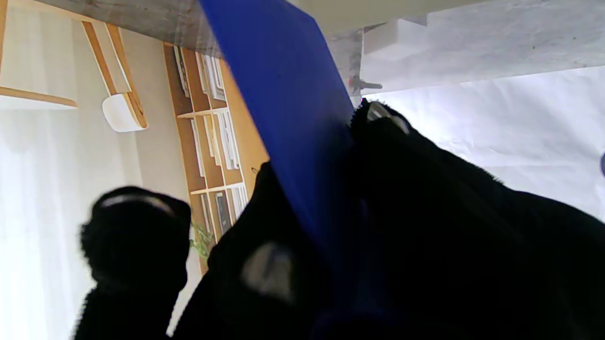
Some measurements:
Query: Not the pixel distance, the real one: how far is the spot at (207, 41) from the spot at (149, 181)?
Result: 0.22 meters
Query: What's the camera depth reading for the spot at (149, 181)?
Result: 0.37 meters
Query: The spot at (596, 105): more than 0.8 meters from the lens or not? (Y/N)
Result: Y
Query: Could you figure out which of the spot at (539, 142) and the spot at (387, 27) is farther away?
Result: the spot at (539, 142)
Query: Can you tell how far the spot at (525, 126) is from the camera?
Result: 1.48 meters
